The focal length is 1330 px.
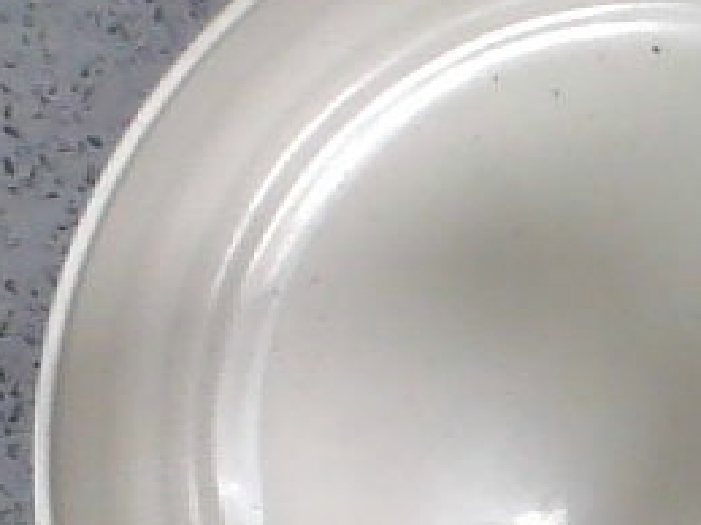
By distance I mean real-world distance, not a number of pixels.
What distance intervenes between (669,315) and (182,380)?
83 mm

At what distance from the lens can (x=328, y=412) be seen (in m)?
0.236

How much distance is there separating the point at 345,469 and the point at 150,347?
0.039 m

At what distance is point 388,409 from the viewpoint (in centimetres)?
23.4

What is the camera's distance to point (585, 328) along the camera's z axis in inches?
8.94

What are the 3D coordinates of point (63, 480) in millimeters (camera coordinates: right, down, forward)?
(-47, 36, 229)

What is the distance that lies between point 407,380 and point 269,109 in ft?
0.170

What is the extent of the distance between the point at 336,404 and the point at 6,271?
69mm

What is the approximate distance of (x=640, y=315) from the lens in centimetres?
22.5

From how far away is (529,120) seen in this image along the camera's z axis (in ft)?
0.744

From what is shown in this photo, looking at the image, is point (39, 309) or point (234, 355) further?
point (39, 309)

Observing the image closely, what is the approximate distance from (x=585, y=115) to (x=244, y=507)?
0.294 feet

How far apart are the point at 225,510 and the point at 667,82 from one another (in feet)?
0.345

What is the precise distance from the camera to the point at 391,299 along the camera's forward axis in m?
0.234

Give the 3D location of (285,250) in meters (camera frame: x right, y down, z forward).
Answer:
(-0.011, -0.002, 0.233)

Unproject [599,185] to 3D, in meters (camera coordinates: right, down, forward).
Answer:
(0.042, -0.013, 0.226)

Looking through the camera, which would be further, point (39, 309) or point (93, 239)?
point (39, 309)

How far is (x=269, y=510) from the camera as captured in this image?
237mm

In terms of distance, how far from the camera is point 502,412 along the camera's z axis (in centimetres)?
23.0

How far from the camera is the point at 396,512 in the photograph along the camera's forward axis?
0.769ft
